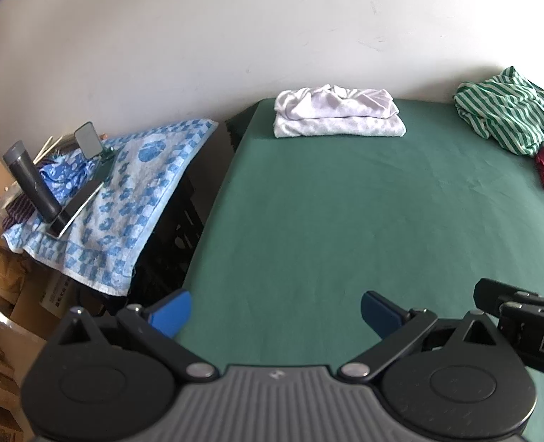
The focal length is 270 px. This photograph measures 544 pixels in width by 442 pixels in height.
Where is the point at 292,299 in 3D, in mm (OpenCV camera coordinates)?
(21, 79, 263)

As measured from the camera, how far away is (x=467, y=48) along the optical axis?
405mm

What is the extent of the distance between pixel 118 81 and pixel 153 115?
0.157 m

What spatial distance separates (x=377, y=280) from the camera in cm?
26.3

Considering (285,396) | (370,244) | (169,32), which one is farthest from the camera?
(169,32)

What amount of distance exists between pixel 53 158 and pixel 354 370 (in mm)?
953

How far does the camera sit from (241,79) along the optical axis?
0.582m

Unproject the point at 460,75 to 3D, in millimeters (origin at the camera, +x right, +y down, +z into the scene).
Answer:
(462, -366, 463)

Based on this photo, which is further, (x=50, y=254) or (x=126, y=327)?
(x=50, y=254)

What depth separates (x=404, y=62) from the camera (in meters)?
0.484

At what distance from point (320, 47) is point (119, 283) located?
1.979ft

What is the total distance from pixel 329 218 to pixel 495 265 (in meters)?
0.230

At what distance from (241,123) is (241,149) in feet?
0.769

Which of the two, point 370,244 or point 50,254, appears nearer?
point 370,244

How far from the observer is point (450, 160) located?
0.380 m

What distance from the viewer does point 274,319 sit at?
0.251 metres

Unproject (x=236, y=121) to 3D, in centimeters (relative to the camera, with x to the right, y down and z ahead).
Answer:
(-9.2, -25.9, 66.0)

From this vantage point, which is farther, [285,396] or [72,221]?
[72,221]

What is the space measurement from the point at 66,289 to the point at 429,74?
1551 mm

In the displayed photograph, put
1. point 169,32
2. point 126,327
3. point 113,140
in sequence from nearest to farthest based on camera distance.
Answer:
1. point 126,327
2. point 169,32
3. point 113,140

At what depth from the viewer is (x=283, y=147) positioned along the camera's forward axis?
44.7 cm

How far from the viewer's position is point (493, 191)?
1.052 ft

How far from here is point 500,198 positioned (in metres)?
0.308
